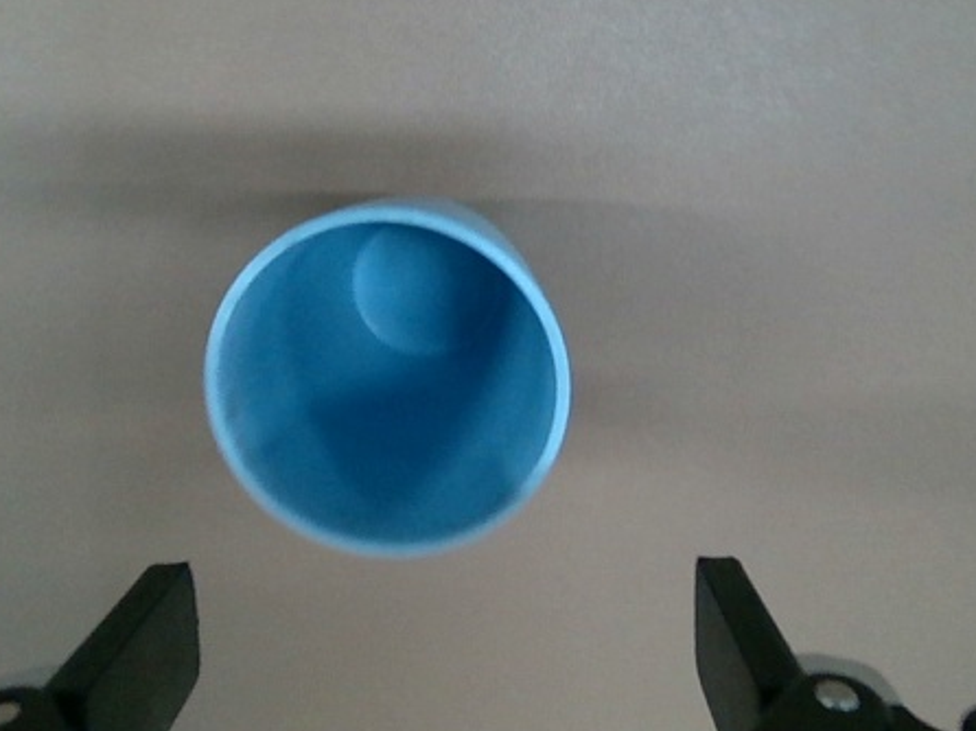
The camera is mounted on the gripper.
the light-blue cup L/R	left
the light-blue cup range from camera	28 centimetres
